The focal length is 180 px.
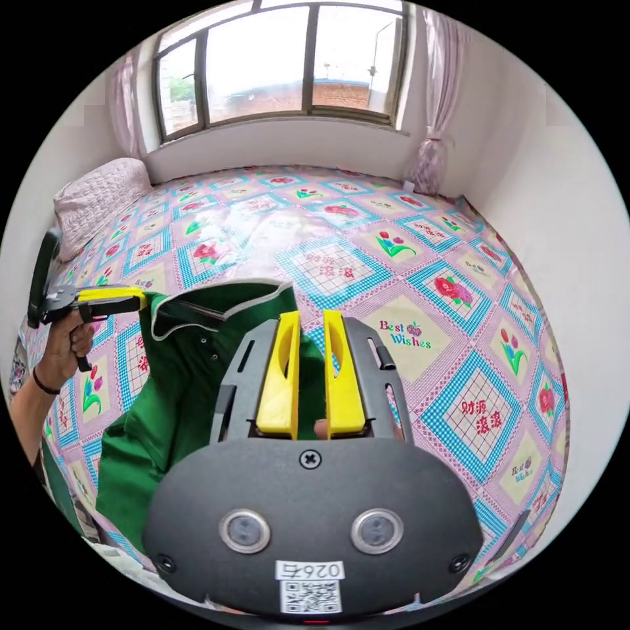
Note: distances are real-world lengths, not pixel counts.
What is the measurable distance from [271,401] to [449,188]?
1619 mm

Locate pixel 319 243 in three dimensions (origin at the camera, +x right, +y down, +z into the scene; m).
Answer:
(0.017, -0.226, 0.539)

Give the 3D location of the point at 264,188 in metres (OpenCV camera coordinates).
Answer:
(-0.263, -0.682, 0.820)

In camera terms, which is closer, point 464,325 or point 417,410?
point 417,410

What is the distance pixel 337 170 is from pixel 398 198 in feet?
1.757

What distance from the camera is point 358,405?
65mm

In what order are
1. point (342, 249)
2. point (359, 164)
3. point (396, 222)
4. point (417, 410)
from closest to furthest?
point (417, 410), point (342, 249), point (396, 222), point (359, 164)

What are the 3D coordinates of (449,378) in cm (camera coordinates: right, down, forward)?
(28.4, 12.9, 31.3)

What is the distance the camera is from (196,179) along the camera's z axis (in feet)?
3.483

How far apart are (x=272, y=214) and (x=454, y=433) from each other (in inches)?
33.52

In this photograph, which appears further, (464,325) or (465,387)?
(464,325)

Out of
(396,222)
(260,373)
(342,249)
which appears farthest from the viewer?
(396,222)

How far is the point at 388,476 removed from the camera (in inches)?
1.49

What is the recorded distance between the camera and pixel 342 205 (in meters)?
0.711

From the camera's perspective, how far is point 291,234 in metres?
0.563

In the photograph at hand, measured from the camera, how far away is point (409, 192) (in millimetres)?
938

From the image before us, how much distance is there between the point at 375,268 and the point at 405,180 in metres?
1.017

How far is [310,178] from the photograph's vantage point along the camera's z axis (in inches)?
36.41

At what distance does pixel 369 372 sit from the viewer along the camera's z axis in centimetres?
7.7

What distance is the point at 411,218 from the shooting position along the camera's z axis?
702mm

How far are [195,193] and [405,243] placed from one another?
1214 millimetres

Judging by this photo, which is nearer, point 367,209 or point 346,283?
point 346,283

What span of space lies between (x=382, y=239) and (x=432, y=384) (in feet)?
1.585
